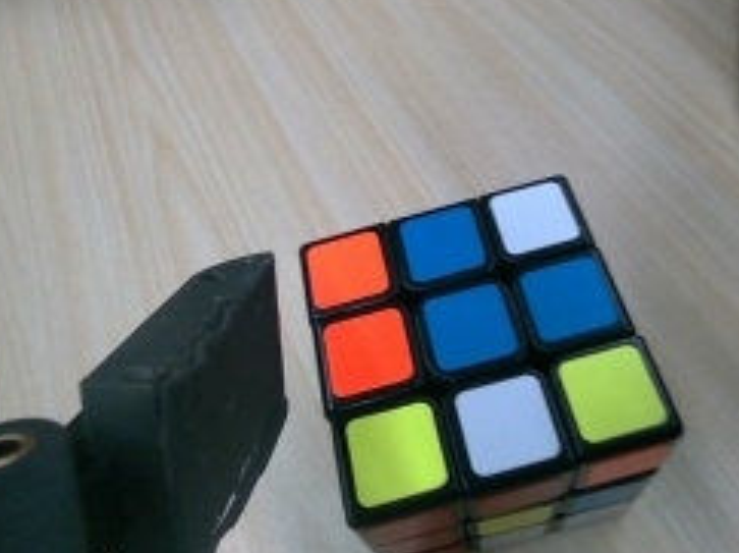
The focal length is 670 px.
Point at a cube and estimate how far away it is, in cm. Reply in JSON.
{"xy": [493, 352], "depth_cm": 11.5}
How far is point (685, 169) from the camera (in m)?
0.20
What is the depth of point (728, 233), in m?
0.19
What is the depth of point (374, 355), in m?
0.12
